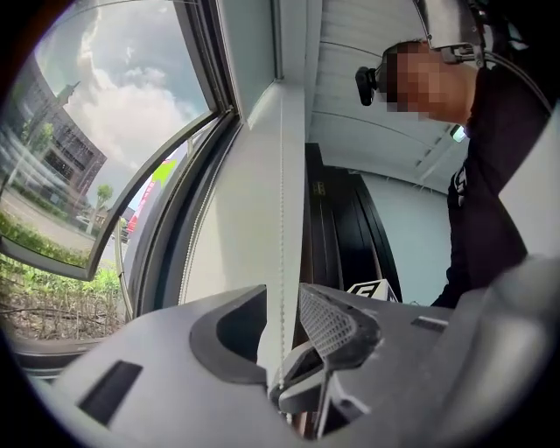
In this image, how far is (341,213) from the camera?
47.5 centimetres

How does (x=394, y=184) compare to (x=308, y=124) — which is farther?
(x=394, y=184)

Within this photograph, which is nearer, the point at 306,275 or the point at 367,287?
the point at 367,287

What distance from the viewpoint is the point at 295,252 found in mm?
257

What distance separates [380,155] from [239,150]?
6.031 feet

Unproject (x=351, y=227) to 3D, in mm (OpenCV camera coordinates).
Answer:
(260, 15, 453)

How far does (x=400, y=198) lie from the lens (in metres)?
1.48

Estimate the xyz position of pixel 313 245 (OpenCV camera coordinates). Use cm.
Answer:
(8.2, 5.4, 32.3)

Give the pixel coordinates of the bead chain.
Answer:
(281, 201)

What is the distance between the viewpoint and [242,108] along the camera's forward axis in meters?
0.38

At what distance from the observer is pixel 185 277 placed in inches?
9.37

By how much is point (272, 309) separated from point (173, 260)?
0.22 m

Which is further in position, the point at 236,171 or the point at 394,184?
the point at 394,184

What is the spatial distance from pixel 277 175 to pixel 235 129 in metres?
0.26

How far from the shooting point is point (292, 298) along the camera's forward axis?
0.22 meters

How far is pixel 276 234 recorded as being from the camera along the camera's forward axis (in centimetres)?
27.3

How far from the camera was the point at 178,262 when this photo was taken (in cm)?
23.4

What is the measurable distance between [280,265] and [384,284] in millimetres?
176
